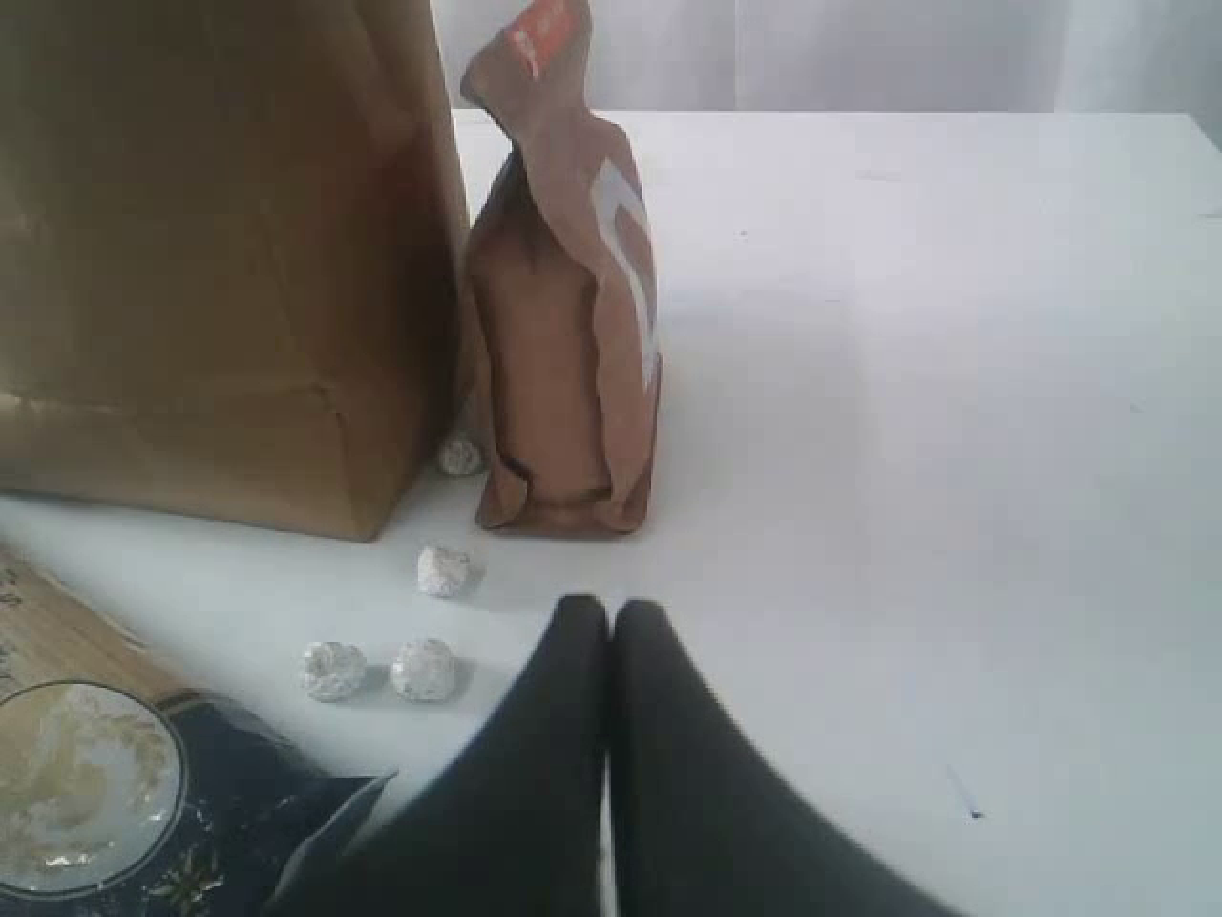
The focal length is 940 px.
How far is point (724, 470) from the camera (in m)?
0.401
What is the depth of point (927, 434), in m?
0.411
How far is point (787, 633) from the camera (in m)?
0.329
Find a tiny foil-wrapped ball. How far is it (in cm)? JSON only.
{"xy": [426, 667], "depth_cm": 30.9}
